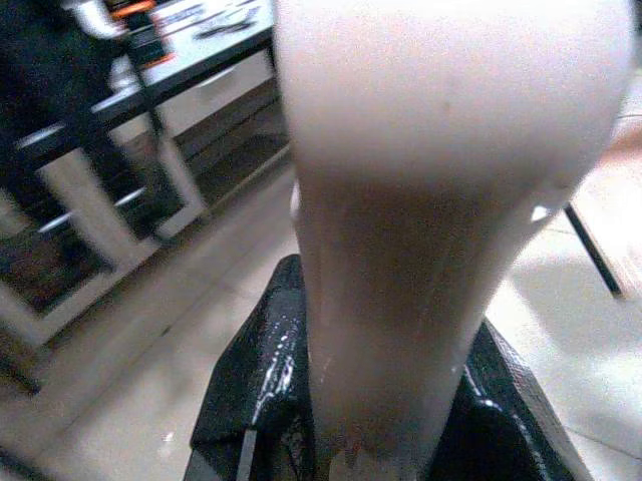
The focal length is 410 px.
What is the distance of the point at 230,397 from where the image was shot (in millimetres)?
58

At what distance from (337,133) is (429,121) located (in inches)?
0.43

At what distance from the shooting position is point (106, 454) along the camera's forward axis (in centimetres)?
82.3

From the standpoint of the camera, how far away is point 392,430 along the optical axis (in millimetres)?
57

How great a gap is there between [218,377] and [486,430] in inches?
1.55

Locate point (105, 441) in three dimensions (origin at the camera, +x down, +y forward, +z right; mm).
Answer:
(416, 842, -453)

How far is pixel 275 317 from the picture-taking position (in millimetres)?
64

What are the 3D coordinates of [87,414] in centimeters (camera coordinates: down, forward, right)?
(38.3, 89.8, -52.3)

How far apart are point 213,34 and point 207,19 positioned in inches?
4.01

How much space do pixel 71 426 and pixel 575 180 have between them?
1.097 meters

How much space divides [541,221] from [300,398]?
0.138 feet

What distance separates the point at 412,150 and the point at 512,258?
23 millimetres

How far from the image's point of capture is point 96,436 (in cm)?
85.4

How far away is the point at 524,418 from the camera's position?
0.055 m

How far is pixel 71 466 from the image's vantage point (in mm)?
820

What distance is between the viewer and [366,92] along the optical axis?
0.048 meters

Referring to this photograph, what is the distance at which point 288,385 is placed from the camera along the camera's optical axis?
0.185 ft

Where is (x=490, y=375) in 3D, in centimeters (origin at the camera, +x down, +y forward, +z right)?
(1.9, 5.8, 2.4)
